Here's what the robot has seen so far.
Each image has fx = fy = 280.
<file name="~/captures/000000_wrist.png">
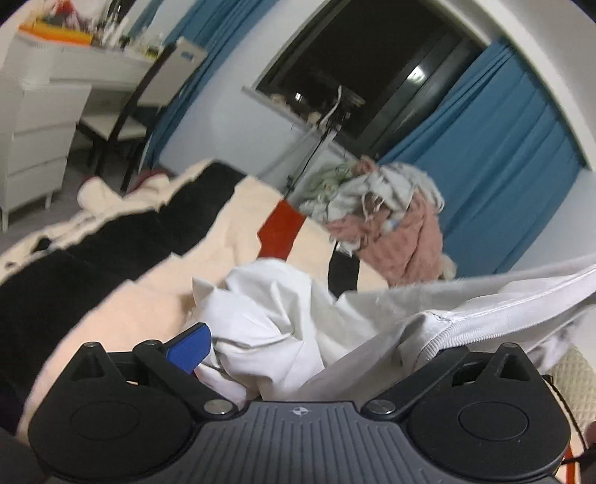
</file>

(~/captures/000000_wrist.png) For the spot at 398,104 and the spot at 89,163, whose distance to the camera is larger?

The spot at 398,104

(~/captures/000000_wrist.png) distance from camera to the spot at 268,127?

5.5 feet

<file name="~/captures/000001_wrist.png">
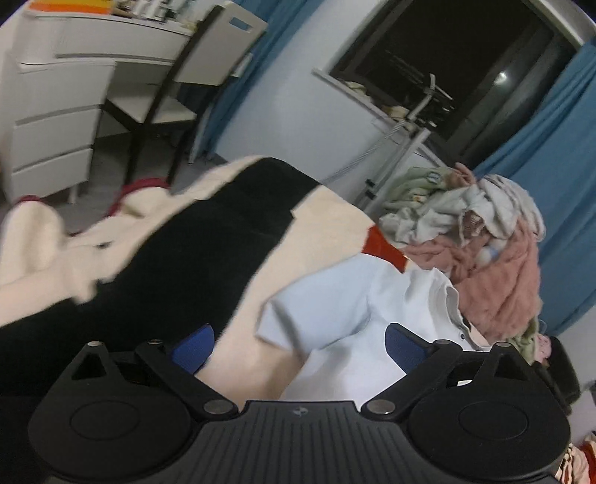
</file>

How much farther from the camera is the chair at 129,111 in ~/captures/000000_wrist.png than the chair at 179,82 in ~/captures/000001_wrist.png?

0.4 feet

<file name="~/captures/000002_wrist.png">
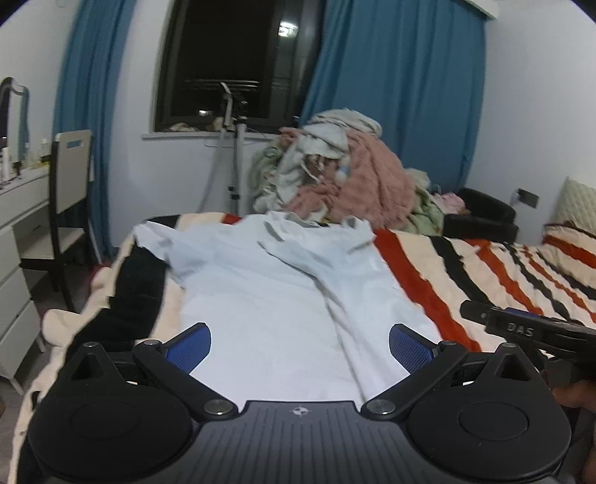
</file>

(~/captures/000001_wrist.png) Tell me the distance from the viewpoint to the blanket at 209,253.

0.7 feet

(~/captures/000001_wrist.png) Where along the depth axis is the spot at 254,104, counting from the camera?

4.8 feet

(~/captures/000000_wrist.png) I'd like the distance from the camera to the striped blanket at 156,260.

1.1 feet

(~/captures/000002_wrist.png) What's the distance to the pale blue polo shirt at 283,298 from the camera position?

1.6 feet

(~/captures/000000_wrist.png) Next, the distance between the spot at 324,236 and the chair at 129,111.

3.3 feet

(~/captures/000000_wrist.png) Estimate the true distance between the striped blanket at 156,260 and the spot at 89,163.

5.1 feet

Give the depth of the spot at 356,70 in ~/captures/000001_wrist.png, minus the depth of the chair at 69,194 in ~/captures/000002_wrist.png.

1.3 feet

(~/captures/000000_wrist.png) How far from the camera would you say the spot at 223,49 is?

4.5 feet

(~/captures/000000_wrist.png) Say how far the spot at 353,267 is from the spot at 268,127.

4.3 feet

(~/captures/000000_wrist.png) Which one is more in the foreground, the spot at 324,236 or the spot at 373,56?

The spot at 324,236

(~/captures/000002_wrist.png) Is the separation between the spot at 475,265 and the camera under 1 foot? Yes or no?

No

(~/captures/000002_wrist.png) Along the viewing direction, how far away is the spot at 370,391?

1.0 feet

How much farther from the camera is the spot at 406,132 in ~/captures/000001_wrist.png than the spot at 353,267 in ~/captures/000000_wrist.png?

1.1 feet

